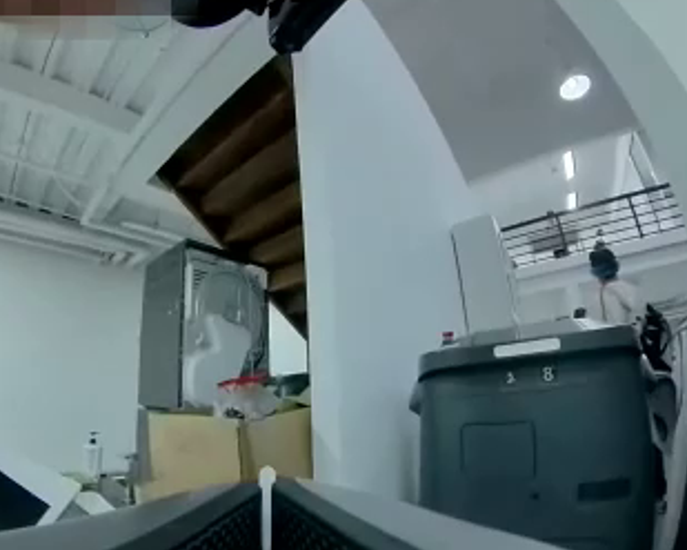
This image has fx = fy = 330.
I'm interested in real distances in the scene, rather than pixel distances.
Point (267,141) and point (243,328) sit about 3.5 feet from each other.
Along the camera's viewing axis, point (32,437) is 6.0 feet out.
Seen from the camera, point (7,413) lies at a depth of 5.7 feet.
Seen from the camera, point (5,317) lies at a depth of 6.4 feet.
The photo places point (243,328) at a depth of 5.5 feet.
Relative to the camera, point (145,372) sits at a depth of 5.0 feet.
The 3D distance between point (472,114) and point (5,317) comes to 18.6 feet.
